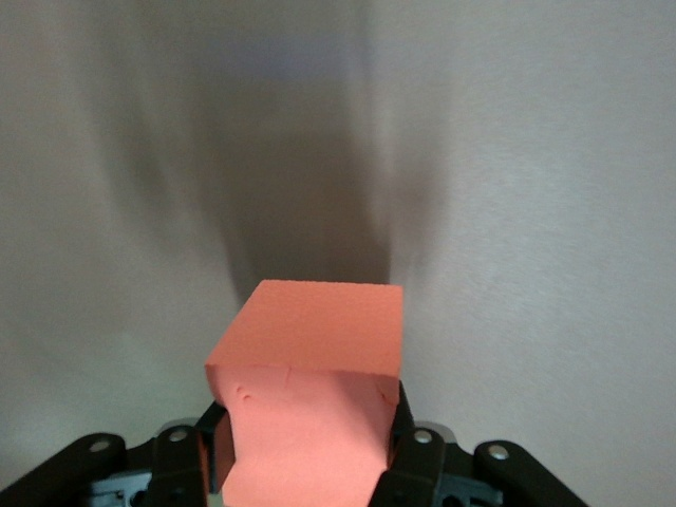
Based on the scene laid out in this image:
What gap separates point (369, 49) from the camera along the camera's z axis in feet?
0.49

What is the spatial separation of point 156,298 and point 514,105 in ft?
0.61

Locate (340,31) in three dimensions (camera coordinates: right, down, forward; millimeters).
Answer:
(0, -84, 150)

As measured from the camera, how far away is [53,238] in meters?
0.21

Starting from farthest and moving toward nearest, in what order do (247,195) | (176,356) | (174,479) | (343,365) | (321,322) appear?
(176,356) > (247,195) > (321,322) > (343,365) > (174,479)

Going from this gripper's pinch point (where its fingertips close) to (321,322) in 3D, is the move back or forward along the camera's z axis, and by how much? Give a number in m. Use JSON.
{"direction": "back", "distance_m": 0.030}

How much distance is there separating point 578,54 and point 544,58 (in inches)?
0.43

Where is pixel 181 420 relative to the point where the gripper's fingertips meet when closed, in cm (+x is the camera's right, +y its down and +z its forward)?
(-8.5, 3.4, 7.7)

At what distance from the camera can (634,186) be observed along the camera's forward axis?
154 mm

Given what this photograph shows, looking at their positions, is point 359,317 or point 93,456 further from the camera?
point 359,317

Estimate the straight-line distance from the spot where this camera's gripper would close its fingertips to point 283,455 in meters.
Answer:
0.04

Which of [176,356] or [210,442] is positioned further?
[176,356]

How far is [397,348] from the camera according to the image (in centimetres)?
12.2

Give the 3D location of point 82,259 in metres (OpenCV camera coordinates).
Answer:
(-0.133, 0.001, 0.209)

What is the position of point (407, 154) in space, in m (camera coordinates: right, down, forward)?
(0.026, -0.041, 0.163)

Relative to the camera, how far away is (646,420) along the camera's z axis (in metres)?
0.19

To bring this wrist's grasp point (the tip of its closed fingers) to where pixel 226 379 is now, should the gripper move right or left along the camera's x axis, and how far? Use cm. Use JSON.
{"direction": "left", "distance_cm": 2.3}

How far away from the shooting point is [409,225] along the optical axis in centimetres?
17.5

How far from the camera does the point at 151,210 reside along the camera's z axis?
0.19 m

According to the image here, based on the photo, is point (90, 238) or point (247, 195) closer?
point (247, 195)

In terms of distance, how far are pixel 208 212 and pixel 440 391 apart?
0.14 metres

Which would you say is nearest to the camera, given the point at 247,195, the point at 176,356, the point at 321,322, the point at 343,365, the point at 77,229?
the point at 343,365

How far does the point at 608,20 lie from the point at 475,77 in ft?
0.15

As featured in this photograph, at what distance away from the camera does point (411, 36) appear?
14.7 cm

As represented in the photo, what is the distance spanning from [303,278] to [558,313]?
0.376ft

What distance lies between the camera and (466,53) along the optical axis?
146 mm

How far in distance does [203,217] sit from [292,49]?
8.2 centimetres
